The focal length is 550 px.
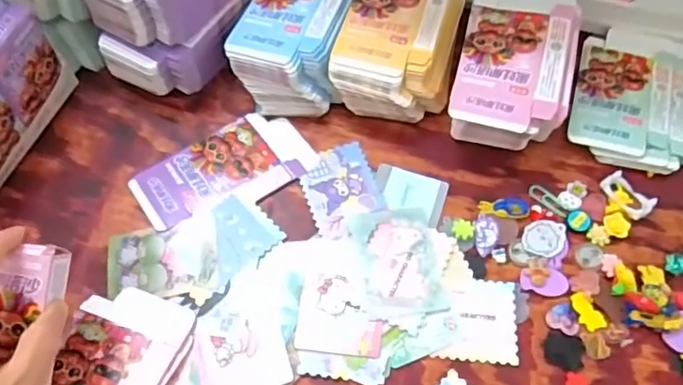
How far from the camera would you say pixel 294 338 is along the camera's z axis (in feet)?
1.344

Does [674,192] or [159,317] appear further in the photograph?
[674,192]

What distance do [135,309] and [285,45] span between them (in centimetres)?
25.1

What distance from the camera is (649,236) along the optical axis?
1.490ft

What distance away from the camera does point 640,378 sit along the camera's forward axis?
40.2cm

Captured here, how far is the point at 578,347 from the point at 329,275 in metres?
0.193

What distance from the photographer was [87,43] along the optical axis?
0.522 meters

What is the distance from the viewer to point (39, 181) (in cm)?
48.6

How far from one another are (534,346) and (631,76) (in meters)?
0.276

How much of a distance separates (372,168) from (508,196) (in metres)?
0.118

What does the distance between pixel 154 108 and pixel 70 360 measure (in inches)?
9.39

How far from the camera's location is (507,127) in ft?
1.475

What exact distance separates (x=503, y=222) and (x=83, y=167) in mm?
369

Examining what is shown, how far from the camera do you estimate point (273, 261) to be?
0.441 metres

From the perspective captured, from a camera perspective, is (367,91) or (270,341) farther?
(367,91)

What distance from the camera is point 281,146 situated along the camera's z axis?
0.495 metres

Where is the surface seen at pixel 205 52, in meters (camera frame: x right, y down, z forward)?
(-0.123, -0.128, 0.501)

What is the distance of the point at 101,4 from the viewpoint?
0.467m

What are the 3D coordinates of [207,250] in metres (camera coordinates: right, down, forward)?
(-0.107, 0.046, 0.442)

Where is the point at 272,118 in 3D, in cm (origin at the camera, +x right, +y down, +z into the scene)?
(-6.4, -6.9, 51.3)

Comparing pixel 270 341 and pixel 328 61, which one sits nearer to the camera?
pixel 270 341
